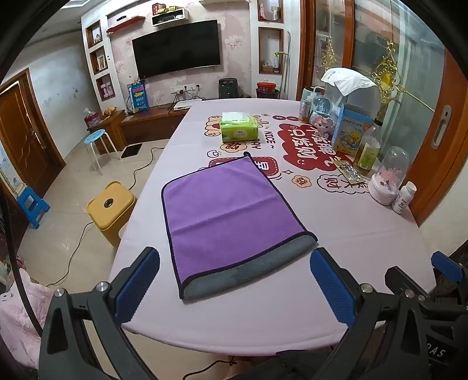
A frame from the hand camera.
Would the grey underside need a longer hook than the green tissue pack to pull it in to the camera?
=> no
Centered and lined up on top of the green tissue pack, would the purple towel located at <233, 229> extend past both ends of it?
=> yes
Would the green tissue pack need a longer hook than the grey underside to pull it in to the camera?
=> yes
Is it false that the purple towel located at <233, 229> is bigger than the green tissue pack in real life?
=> no
